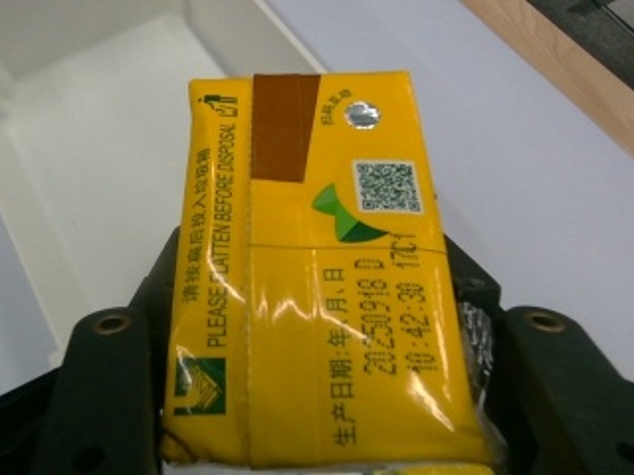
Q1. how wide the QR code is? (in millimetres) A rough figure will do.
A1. 11 millimetres

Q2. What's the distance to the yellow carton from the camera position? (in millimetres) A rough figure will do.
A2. 66 millimetres

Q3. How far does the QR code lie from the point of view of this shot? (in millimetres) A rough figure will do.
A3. 81 millimetres

